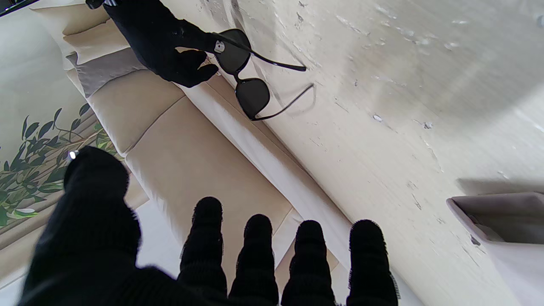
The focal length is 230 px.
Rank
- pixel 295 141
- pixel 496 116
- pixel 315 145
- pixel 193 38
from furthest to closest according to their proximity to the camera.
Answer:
pixel 295 141
pixel 315 145
pixel 193 38
pixel 496 116

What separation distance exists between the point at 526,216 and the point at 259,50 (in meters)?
0.32

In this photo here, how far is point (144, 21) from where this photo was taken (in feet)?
0.85

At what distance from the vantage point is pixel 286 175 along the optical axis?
486mm

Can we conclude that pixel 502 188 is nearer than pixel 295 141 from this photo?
Yes

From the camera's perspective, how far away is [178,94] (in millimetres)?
584

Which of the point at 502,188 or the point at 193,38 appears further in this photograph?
the point at 193,38

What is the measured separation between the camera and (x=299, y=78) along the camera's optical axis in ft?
0.95

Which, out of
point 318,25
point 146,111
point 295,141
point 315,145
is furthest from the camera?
point 146,111

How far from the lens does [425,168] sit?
0.20 m

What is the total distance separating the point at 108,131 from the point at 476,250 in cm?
67.0

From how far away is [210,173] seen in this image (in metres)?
0.49

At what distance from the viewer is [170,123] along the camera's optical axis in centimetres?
54.9

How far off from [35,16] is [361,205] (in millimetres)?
938

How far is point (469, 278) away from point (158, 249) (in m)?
0.46

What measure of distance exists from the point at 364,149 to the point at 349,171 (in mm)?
79

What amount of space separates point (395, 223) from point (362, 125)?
0.526 feet

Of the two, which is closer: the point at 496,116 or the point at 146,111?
the point at 496,116

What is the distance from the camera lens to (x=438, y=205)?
0.21 metres

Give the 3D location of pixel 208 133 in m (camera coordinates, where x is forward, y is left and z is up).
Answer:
(0.538, 0.121, 0.056)

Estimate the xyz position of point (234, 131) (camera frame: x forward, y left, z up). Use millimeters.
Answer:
(530, 59, 59)

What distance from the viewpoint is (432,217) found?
22.9cm

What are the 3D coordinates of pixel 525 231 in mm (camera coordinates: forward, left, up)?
(138, -162, -45)
